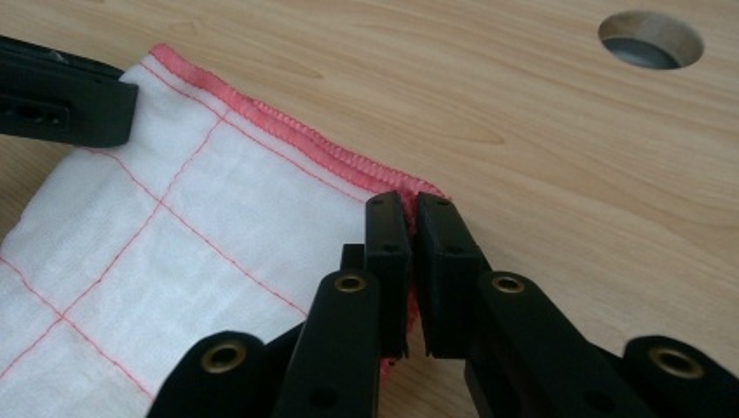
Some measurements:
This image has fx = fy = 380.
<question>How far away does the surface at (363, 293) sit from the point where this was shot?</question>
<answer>68mm.</answer>
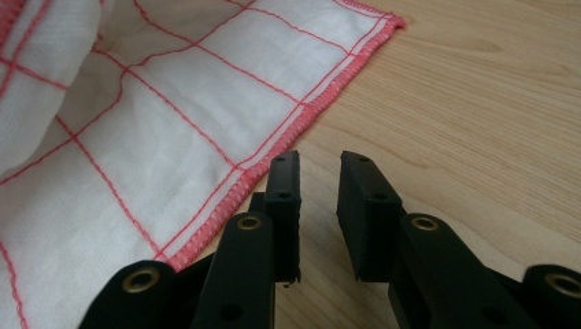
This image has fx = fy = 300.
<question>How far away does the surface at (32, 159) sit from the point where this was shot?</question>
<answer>145mm.</answer>
